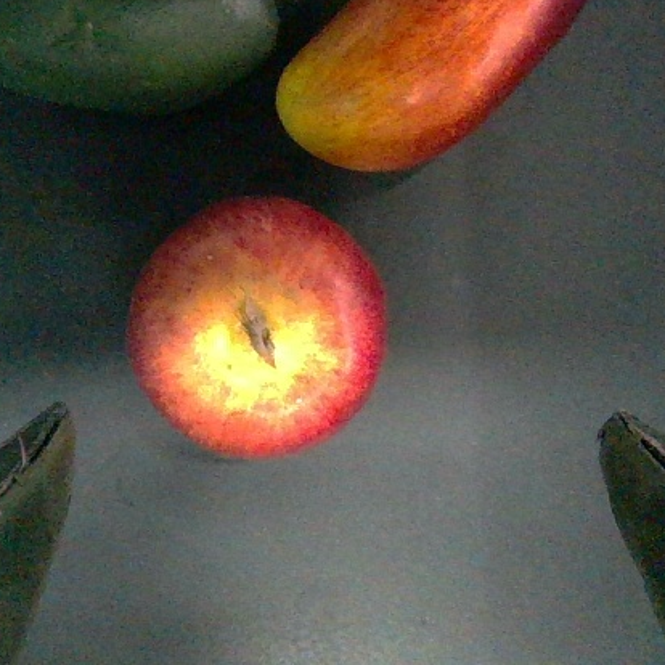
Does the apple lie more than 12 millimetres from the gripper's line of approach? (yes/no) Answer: Yes
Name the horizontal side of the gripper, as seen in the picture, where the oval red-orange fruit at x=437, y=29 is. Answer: Right
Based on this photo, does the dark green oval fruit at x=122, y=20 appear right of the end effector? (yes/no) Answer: No
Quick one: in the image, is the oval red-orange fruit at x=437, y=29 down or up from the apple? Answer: Up
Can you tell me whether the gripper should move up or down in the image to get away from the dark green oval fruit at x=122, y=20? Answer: Down
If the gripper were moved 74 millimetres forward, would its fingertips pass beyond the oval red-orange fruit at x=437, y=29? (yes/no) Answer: No
